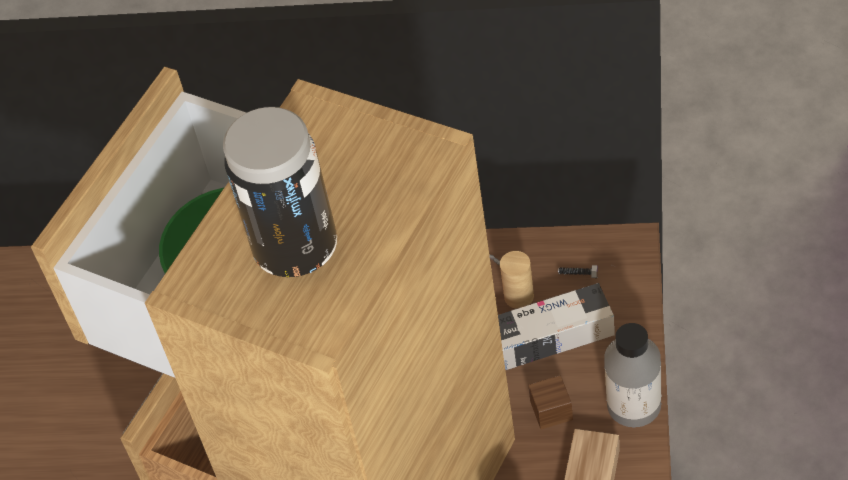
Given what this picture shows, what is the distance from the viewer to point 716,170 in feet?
9.73

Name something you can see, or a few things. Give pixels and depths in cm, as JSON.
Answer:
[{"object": "bolt", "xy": [580, 271], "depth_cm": 186.0}, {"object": "jar", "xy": [280, 191], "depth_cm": 125.4}]

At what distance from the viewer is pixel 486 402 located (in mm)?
1640

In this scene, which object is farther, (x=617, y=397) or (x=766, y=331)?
(x=766, y=331)

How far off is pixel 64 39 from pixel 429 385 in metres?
0.73

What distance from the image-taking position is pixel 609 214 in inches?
86.89

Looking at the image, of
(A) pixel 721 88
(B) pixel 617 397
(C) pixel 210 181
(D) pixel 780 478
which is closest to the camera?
(C) pixel 210 181

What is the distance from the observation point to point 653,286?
6.066ft

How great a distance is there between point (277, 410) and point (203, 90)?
74.4 cm

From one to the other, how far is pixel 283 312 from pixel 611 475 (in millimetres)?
493

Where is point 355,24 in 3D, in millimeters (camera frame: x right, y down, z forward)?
(-73, -231, 1953)

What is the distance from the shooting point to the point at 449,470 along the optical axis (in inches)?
63.11

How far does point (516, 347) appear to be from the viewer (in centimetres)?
178.2

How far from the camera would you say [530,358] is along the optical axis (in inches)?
71.07

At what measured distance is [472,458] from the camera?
165.4 cm

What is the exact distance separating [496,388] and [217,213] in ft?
1.25

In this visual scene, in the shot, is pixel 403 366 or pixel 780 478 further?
pixel 780 478

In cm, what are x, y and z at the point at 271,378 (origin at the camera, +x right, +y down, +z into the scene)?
(-11.2, 10.2, 134.0)
